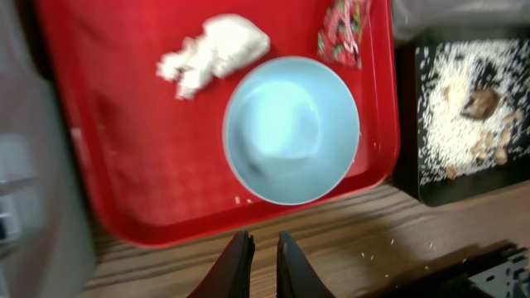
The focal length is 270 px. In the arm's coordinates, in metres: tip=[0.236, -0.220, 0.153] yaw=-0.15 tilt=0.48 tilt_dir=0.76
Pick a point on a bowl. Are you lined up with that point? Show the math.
Bowl: pixel (291, 128)
Going straight down, the gripper lands at: (210, 172)
Offset right in the picture ≈ 0.078 m
Offset up in the picture ≈ 0.041 m
Picture right, in the arm's axes = (cos(yaw), sin(yaw)) = (cos(-0.15), sin(-0.15)) = (0.989, -0.149)
Picture up, in the arm's axes = (-sin(yaw), cos(yaw)) = (0.149, 0.989)
Move = offset right * picture right + offset up * picture up = 0.078 * (0.989, -0.149) + 0.041 * (0.149, 0.989) = (0.083, 0.029) m
Goal = tip + move = (0.236, -0.220) + (0.083, 0.029) = (0.319, -0.191) m
Length of the move = sqrt(0.083^2 + 0.029^2) = 0.088 m
Lined up (within 0.02 m)? 0.088 >= 0.02, so no
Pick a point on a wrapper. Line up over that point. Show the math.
Wrapper: pixel (344, 30)
Going straight down, the gripper lands at: (210, 172)
Offset right in the picture ≈ 0.129 m
Offset up in the picture ≈ 0.140 m
Picture right, in the arm's axes = (cos(yaw), sin(yaw)) = (cos(-0.15), sin(-0.15)) = (0.989, -0.149)
Picture up, in the arm's axes = (-sin(yaw), cos(yaw)) = (0.149, 0.989)
Move = offset right * picture right + offset up * picture up = 0.129 * (0.989, -0.149) + 0.140 * (0.149, 0.989) = (0.148, 0.119) m
Goal = tip + move = (0.236, -0.220) + (0.148, 0.119) = (0.384, -0.101) m
Length of the move = sqrt(0.148^2 + 0.119^2) = 0.190 m
Lined up to begin with (within 0.02 m)? 0.190 >= 0.02, so no
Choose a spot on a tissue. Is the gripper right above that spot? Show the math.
Tissue: pixel (214, 50)
Going straight down, the gripper lands at: (210, 172)
Offset right in the picture ≈ -0.001 m
Offset up in the picture ≈ 0.101 m
Picture right, in the arm's axes = (cos(yaw), sin(yaw)) = (cos(-0.15), sin(-0.15)) = (0.989, -0.149)
Picture up, in the arm's axes = (-sin(yaw), cos(yaw)) = (0.149, 0.989)
Move = offset right * picture right + offset up * picture up = -0.001 * (0.989, -0.149) + 0.101 * (0.149, 0.989) = (0.014, 0.100) m
Goal = tip + move = (0.236, -0.220) + (0.014, 0.100) = (0.250, -0.120) m
Length of the move = sqrt(0.014^2 + 0.100^2) = 0.101 m
Lined up (within 0.02 m)? 0.101 >= 0.02, so no
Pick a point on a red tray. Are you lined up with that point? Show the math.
Red tray: pixel (124, 165)
Going straight down, the gripper lands at: (210, 172)
Offset right in the picture ≈ -0.072 m
Offset up in the picture ≈ 0.008 m
Picture right, in the arm's axes = (cos(yaw), sin(yaw)) = (cos(-0.15), sin(-0.15)) = (0.989, -0.149)
Picture up, in the arm's axes = (-sin(yaw), cos(yaw)) = (0.149, 0.989)
Move = offset right * picture right + offset up * picture up = -0.072 * (0.989, -0.149) + 0.008 * (0.149, 0.989) = (-0.070, 0.019) m
Goal = tip + move = (0.236, -0.220) + (-0.070, 0.019) = (0.166, -0.201) m
Length of the move = sqrt((-0.070)^2 + 0.019^2) = 0.073 m
Lined up (within 0.02 m)? 0.073 >= 0.02, so no
